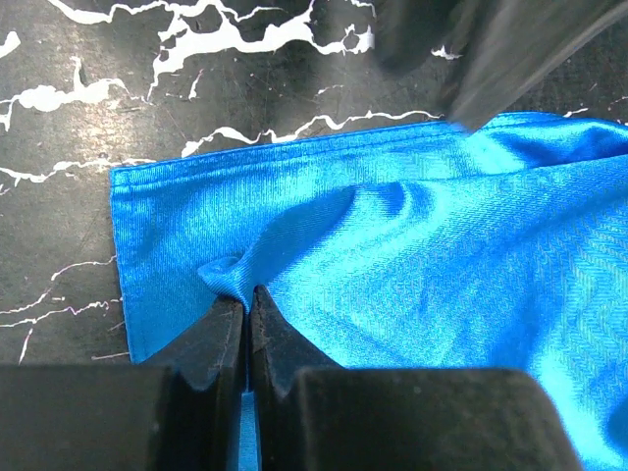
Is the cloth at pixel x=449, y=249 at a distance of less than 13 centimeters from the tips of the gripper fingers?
Yep.
